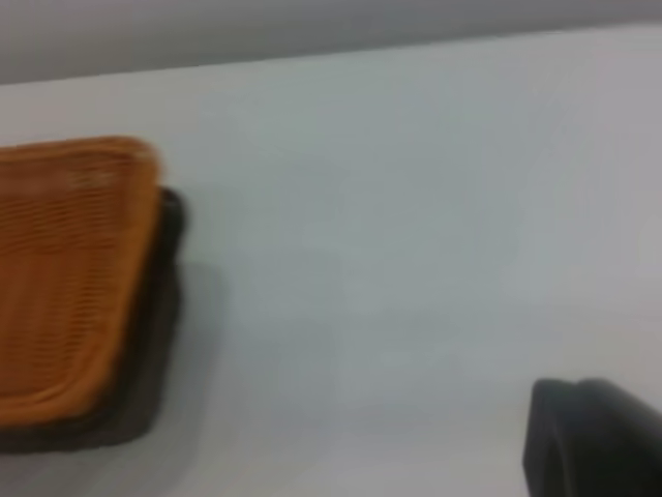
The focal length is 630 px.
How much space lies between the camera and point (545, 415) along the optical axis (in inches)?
4.54

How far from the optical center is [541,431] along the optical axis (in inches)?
4.63

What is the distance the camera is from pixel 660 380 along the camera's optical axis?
0.327 meters

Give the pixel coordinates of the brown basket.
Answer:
[62,281]

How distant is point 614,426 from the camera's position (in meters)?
0.102

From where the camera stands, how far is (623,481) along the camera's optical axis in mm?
85

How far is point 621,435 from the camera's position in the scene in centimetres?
9.9

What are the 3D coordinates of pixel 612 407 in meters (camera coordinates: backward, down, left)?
(-0.109, 0.026, -0.049)

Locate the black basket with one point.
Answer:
[156, 343]

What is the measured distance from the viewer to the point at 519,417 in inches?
12.74

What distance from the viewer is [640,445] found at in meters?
0.096

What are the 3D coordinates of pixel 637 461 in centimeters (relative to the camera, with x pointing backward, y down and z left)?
(-9.1, 3.0, -4.5)
